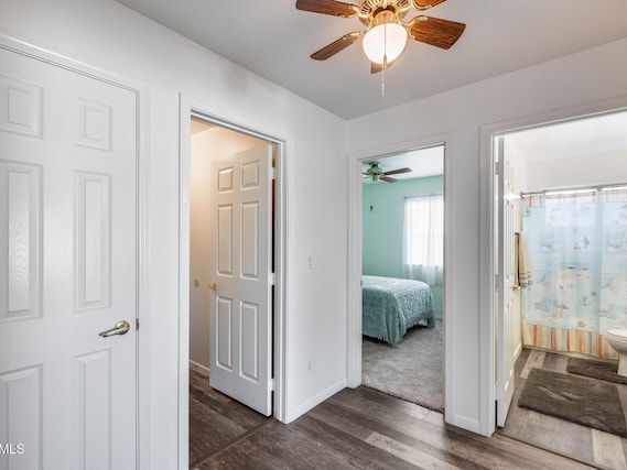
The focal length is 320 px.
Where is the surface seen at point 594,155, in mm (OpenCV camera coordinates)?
(3393, -963, 4058)

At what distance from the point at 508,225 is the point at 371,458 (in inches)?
79.3

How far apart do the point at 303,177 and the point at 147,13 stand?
1.40 m

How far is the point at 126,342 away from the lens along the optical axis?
4.93 ft

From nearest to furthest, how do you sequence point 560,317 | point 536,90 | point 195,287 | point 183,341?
point 183,341 < point 536,90 < point 195,287 < point 560,317

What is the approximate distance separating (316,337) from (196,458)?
117cm

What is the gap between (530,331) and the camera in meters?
4.19

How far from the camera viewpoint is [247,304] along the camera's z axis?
2.55 meters

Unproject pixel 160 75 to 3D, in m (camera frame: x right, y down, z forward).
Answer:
(-0.81, -0.84, 1.64)

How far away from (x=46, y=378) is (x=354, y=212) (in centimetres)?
241

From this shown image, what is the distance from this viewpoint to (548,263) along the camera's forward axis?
4.06m

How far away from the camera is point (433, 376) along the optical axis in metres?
3.24

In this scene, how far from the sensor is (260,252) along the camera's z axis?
2.45 m

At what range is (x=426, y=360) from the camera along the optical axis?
368 centimetres

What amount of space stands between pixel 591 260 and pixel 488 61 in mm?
3056

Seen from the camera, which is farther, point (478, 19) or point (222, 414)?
point (222, 414)

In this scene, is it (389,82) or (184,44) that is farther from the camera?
(389,82)

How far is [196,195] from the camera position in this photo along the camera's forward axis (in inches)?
133

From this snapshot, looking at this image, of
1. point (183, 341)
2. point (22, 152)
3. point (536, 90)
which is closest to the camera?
point (22, 152)

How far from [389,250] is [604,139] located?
3.49 meters

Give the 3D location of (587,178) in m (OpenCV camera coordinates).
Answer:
(3.34, -0.69, 4.09)

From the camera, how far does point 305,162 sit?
2.59 m

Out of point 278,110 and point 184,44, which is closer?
point 184,44
